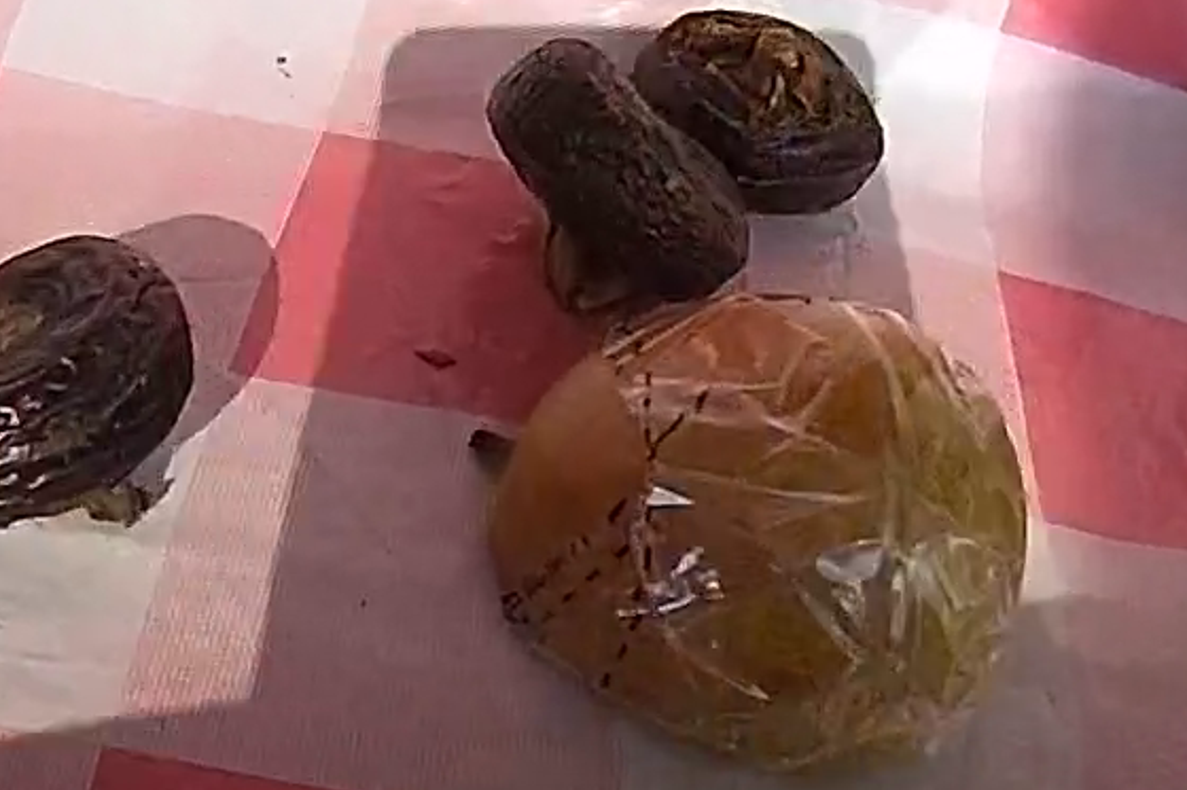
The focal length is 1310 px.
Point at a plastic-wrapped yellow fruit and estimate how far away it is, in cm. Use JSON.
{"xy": [766, 530], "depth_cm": 13.3}
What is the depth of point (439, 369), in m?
0.171
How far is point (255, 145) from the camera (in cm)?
19.1
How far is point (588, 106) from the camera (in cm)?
16.1
